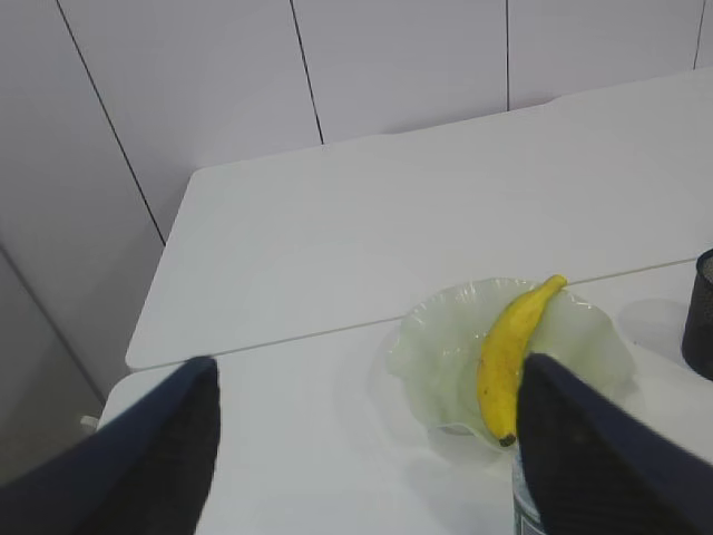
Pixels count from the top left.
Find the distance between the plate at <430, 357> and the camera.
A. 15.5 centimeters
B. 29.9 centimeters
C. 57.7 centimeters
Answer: C
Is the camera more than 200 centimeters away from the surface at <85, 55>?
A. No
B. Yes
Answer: A
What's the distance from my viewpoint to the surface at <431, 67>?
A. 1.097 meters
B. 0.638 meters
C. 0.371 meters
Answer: A
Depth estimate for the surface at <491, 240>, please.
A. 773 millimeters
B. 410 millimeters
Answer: A
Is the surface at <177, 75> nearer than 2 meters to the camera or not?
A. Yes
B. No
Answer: A
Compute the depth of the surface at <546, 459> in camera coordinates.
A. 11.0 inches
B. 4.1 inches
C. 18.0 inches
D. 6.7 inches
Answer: B
